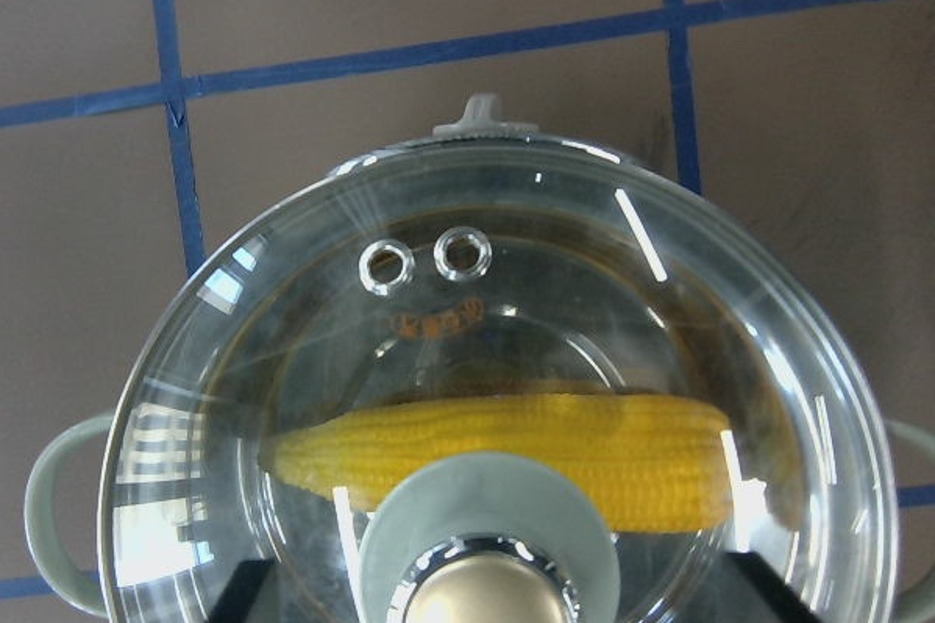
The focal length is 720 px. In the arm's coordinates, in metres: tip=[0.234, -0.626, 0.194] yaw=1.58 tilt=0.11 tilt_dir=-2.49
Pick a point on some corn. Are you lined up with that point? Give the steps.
Corn: at (642, 452)
Where the gripper would land: (493, 569)
Offset right in the picture ≈ 0.052 m
Offset up in the picture ≈ 0.004 m
Picture right, in the arm's axes = (cos(yaw), sin(yaw)) = (cos(1.58), sin(1.58)) = (-0.009, 1.000)
Picture up, in the arm's axes = (-sin(yaw), cos(yaw)) = (-1.000, -0.009)
Move = offset right * picture right + offset up * picture up = 0.052 * (-0.009, 1.000) + 0.004 * (-1.000, -0.009) = (-0.004, 0.052) m
New position = tip + move = (0.234, -0.626) + (-0.004, 0.052) = (0.230, -0.574) m
Length of the move = sqrt((-0.004)^2 + 0.052^2) = 0.052 m
Lined up (within 0.02 m)? 0.052 >= 0.02, so no
